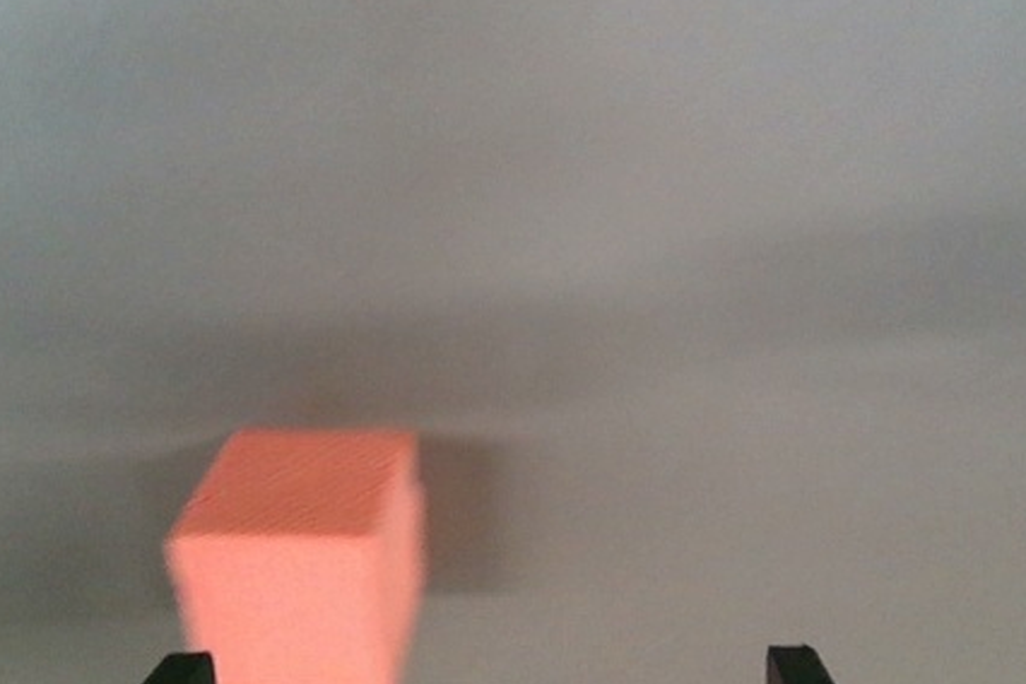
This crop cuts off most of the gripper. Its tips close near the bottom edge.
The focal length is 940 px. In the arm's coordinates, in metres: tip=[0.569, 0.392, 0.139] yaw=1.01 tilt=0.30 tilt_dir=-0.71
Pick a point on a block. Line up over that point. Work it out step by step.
Block: pixel (295, 547)
Spot straight below the gripper: (537, 321)
Offset right in the picture: about -0.066 m
Offset up in the picture: about -0.042 m
Picture right, in the arm's axes = (cos(yaw), sin(yaw)) = (cos(1.01), sin(1.01)) = (0.532, 0.847)
Picture up, in the arm's axes = (-sin(yaw), cos(yaw)) = (-0.847, 0.532)
Move = offset right * picture right + offset up * picture up = -0.066 * (0.532, 0.847) + (-0.042) * (-0.847, 0.532) = (0.000, -0.078) m
Target = tip + move = (0.569, 0.392) + (0.000, -0.078) = (0.569, 0.314) m
Distance to move = sqrt(0.000^2 + (-0.078)^2) = 0.078 m
Lined up before moving (within 0.02 m)? 0.078 >= 0.02, so no
